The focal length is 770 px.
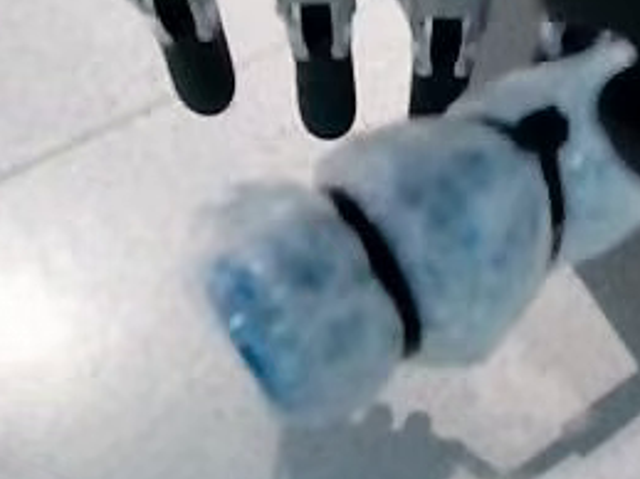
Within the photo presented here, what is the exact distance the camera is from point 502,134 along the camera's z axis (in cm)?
11.9

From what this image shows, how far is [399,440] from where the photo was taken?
0.43m

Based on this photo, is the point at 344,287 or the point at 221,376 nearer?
the point at 344,287

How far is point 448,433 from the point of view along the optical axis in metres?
0.44

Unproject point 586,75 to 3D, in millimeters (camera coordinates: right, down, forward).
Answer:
(45, -27, 132)

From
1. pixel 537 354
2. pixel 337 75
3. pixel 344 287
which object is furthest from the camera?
pixel 537 354

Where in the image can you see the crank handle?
[389,250]

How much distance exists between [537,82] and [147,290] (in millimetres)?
350

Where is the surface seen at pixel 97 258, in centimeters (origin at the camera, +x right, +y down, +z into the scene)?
(-12.4, 1.2, 45.4)

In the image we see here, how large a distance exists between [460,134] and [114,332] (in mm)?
356

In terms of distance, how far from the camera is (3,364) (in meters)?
0.43

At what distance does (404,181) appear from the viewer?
0.11 meters

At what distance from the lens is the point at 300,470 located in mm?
421

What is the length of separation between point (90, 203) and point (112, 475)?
15.5 centimetres

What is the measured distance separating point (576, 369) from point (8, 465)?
33.0cm

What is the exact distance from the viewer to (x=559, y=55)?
0.474 ft

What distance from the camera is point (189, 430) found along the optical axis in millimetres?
423

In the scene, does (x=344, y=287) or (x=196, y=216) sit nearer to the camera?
(x=344, y=287)
